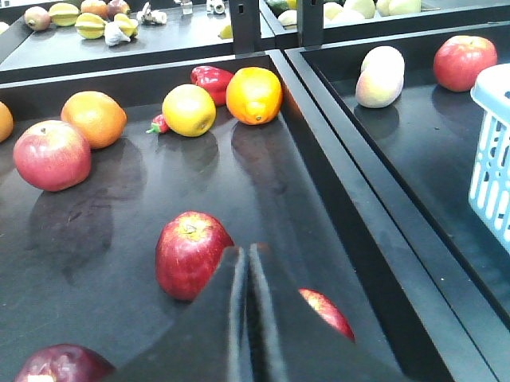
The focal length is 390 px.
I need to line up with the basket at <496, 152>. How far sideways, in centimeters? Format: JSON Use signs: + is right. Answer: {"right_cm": 24.7}
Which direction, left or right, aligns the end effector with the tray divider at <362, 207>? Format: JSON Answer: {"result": "right"}
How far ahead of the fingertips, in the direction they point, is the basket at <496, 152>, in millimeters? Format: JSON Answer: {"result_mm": 257}
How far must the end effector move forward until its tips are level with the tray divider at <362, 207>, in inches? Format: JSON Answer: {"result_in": 9.1}
